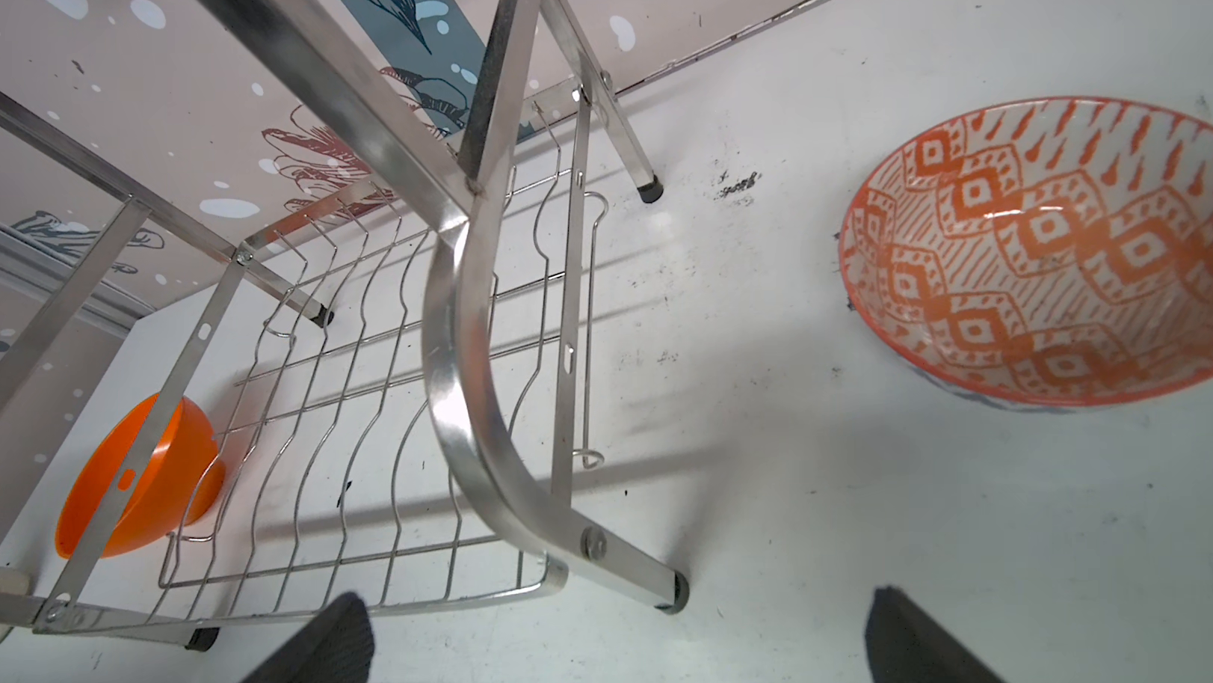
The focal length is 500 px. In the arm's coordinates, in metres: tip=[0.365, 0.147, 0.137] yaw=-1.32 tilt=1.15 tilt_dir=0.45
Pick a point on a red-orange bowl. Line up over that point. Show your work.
Red-orange bowl: pixel (1076, 250)
Going straight down, the gripper lands at: (753, 669)
Offset right in the image ≈ 0.152 m
Offset up in the image ≈ 0.121 m
Image right, in the arm's axes = (cos(yaw), sin(yaw)) = (cos(-1.32), sin(-1.32)) = (0.248, -0.969)
Image up, in the arm's axes = (-sin(yaw), cos(yaw)) = (0.969, 0.248)
Move = offset right × image right + offset up × image up = 0.152 × (0.248, -0.969) + 0.121 × (0.969, 0.248) = (0.155, -0.117) m
New position = tip + move = (0.365, 0.147) + (0.155, -0.117) = (0.520, 0.030) m
Distance to move = √(0.155² + (-0.117)²) = 0.194 m
Lined up already (within 0.02 m)? 0.194 ≥ 0.02, so no
